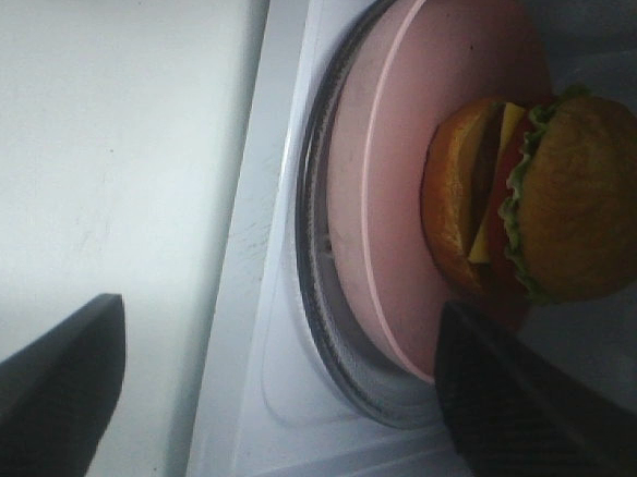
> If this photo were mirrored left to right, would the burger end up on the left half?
Yes
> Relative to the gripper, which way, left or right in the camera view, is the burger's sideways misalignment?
Right
